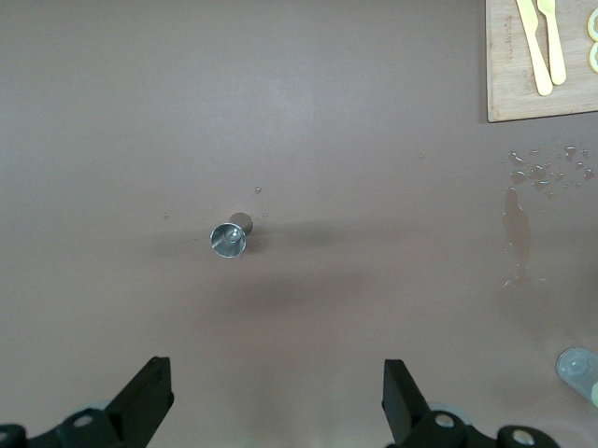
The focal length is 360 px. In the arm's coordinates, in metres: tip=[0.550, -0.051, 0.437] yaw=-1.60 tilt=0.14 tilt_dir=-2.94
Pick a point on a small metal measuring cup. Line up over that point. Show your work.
Small metal measuring cup: at (229, 238)
Where the gripper would land: (287, 207)
Offset right in the image ≈ -0.082 m
Offset up in the image ≈ -0.027 m
Image right, in the arm's axes = (cos(yaw), sin(yaw)) = (cos(-1.60), sin(-1.60)) = (-0.029, -1.000)
Image up, in the arm's axes = (-sin(yaw), cos(yaw)) = (1.000, -0.029)
Move = offset right * image right + offset up * image up = -0.082 * (-0.029, -1.000) + (-0.027) * (1.000, -0.029) = (-0.025, 0.083) m
Goal = tip + move = (0.550, -0.051) + (-0.025, 0.083) = (0.525, 0.032) m
Length of the move = sqrt((-0.025)^2 + 0.083^2) = 0.087 m
Lined up already (within 0.02 m)? 0.087 >= 0.02, so no
